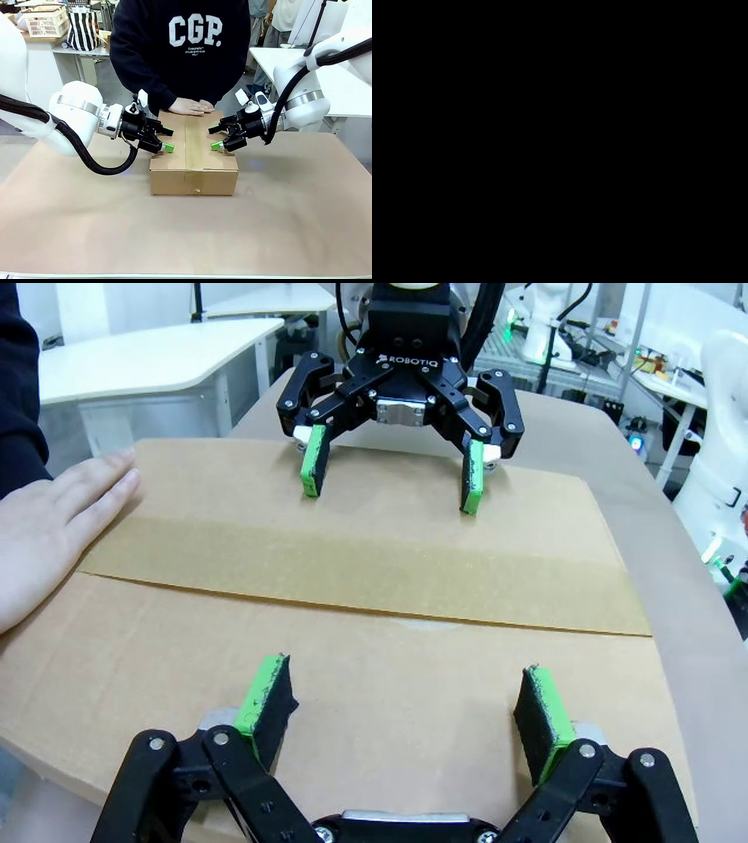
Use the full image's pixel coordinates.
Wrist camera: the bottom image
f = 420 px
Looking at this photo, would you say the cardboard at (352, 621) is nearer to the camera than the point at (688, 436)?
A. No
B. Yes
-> B.
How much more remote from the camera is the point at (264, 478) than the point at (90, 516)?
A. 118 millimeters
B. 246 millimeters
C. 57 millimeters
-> C.
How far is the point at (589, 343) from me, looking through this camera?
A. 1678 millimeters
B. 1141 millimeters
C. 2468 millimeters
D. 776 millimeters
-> A.
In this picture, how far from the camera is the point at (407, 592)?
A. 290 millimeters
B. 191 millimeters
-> B.
